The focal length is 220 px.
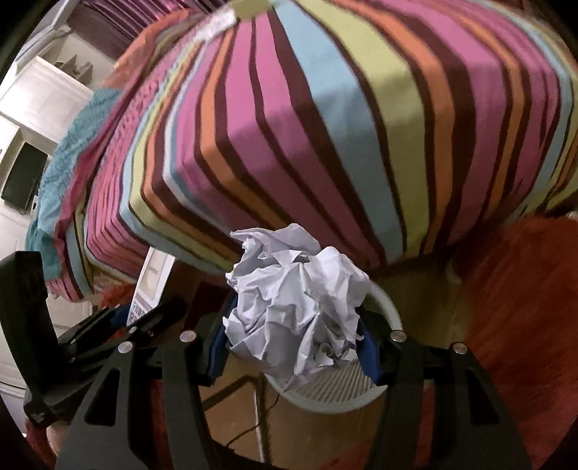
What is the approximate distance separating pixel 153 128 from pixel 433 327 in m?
0.644

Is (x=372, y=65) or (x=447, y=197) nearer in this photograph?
(x=372, y=65)

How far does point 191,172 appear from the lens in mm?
169

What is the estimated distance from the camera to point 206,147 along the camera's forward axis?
15.5 centimetres

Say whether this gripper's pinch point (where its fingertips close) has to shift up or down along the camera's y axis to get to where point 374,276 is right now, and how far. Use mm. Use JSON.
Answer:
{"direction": "down", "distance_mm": 60}

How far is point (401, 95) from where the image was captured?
10.5 cm

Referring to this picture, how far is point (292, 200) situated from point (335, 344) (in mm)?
135

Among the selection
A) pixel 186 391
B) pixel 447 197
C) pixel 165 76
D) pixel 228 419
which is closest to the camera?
pixel 186 391

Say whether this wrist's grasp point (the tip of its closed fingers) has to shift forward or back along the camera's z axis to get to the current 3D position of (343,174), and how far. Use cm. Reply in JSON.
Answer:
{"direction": "forward", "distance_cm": 3.4}

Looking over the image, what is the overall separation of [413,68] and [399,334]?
14.8 centimetres

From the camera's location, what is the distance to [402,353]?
6.1 centimetres

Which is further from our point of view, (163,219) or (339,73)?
(163,219)

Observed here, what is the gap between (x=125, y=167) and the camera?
240 mm

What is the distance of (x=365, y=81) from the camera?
0.106 metres

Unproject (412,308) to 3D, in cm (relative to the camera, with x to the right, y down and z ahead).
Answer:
(27.9, 16.8, 44.7)

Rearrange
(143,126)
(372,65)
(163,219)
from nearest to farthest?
(372,65) → (163,219) → (143,126)

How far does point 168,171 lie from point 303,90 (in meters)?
0.138

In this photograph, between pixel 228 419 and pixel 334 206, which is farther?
pixel 228 419

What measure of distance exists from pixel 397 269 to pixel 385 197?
0.363 metres

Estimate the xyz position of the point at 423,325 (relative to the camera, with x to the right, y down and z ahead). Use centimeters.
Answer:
(30.4, 20.8, 42.2)

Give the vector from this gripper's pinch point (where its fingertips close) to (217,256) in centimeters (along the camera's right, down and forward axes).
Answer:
(-10.7, -0.9, 16.6)

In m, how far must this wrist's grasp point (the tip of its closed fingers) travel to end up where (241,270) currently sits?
0.048

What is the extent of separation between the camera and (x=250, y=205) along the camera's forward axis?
19.7cm

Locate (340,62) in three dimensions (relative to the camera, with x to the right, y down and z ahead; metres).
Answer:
(0.032, -0.119, 0.115)

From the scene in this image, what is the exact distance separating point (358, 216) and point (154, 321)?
0.657ft

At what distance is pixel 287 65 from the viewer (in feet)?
0.436

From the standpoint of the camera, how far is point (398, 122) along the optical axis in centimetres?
11.7
